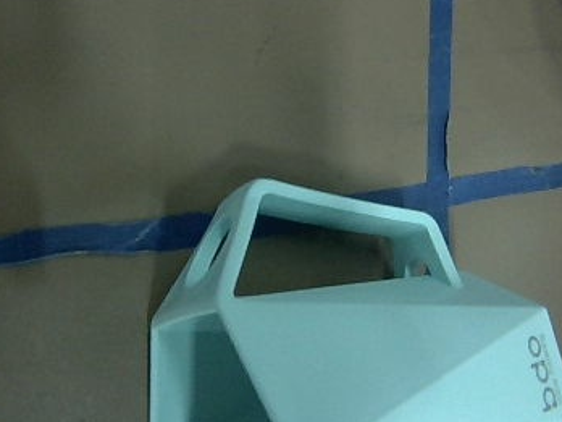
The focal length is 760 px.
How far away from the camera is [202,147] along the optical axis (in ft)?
0.740

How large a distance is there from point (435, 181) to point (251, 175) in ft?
0.244

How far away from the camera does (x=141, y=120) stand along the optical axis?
8.45 inches

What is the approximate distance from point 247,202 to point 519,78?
0.128 m

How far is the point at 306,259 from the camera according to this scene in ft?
0.826

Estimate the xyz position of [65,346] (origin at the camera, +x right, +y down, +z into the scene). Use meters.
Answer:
(-0.062, 0.039, 0.219)

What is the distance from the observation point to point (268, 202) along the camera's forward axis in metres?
0.227

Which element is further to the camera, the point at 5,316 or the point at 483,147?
the point at 483,147

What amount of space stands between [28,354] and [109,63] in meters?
0.085

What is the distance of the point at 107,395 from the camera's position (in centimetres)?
22.9

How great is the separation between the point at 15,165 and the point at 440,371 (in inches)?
4.91

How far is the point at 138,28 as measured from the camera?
208 mm

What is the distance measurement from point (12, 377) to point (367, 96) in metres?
0.139

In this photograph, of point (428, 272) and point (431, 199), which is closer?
point (428, 272)

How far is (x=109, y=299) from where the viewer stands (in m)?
0.223

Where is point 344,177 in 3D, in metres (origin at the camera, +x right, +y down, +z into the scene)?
(0.021, -0.011, 0.253)

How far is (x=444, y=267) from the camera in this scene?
238 mm

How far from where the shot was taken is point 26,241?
0.679 feet

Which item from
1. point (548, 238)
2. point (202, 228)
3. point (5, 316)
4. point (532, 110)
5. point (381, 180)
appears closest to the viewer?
point (5, 316)

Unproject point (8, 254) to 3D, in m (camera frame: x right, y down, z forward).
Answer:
(-0.074, 0.012, 0.205)

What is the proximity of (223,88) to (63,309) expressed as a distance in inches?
3.11

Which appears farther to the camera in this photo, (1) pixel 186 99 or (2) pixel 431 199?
(2) pixel 431 199

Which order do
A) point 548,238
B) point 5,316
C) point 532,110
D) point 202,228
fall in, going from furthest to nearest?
point 548,238, point 532,110, point 202,228, point 5,316
